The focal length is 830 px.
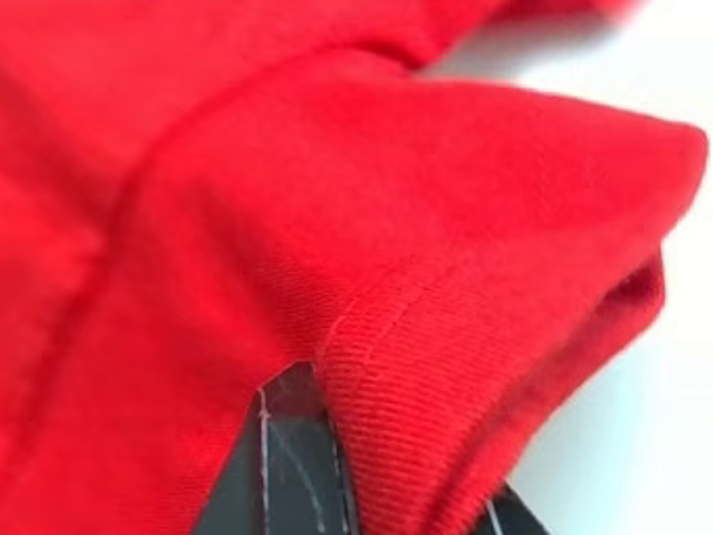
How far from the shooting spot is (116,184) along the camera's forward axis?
0.129 m

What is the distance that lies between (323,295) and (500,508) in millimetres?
41

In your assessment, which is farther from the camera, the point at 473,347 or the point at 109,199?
the point at 109,199

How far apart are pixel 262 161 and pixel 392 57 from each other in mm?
39

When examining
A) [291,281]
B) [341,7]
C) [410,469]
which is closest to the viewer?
[410,469]

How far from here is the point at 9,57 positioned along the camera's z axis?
151mm

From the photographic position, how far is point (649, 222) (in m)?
0.106

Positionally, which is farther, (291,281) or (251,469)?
(291,281)

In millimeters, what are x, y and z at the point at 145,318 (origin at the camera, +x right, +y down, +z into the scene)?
(-32, 8, 121)

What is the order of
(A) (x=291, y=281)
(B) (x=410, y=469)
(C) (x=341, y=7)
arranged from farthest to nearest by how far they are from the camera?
(C) (x=341, y=7) > (A) (x=291, y=281) > (B) (x=410, y=469)

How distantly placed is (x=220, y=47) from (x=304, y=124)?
0.026 metres

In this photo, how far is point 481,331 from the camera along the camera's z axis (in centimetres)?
7.7

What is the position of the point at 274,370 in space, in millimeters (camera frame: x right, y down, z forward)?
(-11, 13, 106)

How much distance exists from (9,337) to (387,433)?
0.280ft

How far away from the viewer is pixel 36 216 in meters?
0.136

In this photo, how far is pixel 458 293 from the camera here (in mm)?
81

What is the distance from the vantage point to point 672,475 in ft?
0.393

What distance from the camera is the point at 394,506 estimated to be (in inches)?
2.56

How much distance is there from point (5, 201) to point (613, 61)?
11.4 cm

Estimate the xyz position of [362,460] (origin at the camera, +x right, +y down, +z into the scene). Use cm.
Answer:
(0.0, 1.6, 6.8)

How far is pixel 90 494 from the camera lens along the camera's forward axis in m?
0.116

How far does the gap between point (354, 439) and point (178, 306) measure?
0.182 ft

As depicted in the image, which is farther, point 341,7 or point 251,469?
point 341,7
